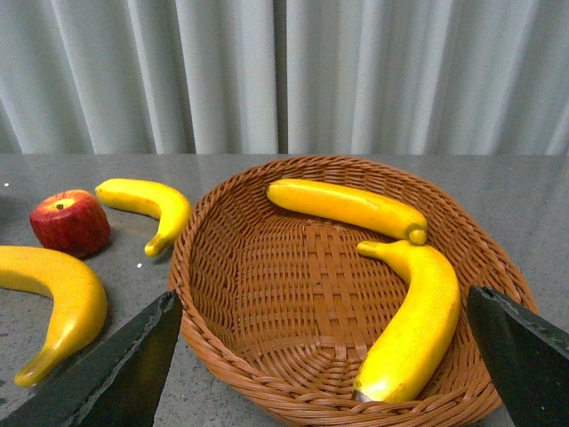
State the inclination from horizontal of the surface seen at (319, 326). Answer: 1 deg
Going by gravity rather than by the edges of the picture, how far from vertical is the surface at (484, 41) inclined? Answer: 4 deg
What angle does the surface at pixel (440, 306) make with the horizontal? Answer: 11 deg
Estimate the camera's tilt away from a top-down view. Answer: 61 deg
